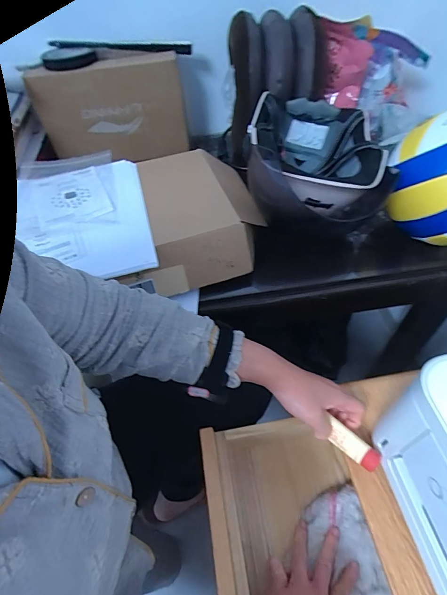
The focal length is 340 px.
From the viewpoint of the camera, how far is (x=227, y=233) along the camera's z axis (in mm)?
525

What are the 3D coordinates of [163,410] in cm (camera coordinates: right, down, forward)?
(-11.8, 22.3, 67.1)

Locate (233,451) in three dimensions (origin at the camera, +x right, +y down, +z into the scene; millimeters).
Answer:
(16, 247, 544)

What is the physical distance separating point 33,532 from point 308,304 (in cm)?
48.4

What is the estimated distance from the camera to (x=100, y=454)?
303 mm

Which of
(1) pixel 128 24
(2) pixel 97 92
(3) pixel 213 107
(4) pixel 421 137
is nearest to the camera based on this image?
(4) pixel 421 137

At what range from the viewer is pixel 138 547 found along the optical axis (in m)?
0.423

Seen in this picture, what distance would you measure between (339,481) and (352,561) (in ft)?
0.316

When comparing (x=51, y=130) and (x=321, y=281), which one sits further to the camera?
(x=51, y=130)

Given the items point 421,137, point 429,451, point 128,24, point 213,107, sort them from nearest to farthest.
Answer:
point 429,451
point 421,137
point 128,24
point 213,107

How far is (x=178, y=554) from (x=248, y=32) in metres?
1.068

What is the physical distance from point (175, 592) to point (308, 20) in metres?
1.193

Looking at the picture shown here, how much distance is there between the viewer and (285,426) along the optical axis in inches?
19.82

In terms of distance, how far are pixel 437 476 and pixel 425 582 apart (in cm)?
15.0

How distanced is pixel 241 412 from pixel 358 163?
1.611 ft

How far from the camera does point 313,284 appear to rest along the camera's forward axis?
56.6 cm

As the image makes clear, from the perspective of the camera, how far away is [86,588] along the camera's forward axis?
25.5 centimetres

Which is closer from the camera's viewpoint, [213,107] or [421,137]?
[421,137]

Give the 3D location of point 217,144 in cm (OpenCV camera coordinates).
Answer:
(-1.5, -38.6, 85.7)

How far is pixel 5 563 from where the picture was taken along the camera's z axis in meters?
0.205

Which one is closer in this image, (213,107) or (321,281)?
(321,281)

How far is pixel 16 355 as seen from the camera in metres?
0.237

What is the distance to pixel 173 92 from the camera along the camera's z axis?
751 millimetres
